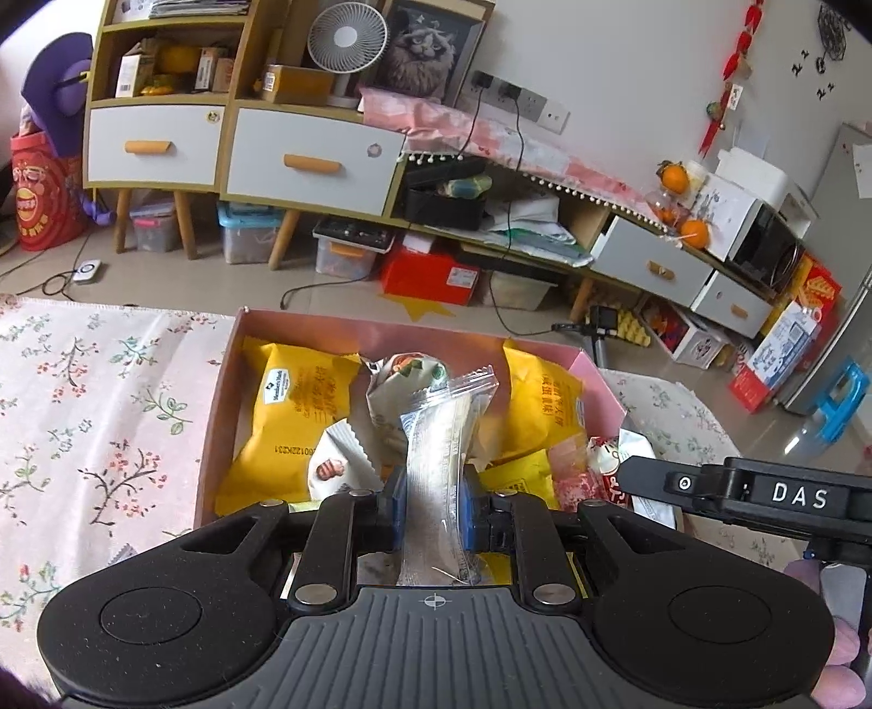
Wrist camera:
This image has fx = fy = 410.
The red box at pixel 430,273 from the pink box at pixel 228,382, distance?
The distance from the red box at pixel 430,273 to the pink box at pixel 228,382 is 0.847 meters.
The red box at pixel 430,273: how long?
The longest measurement of the red box at pixel 430,273 is around 0.241 meters.
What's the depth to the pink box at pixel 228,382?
The pink box at pixel 228,382 is at a depth of 0.180 meters.
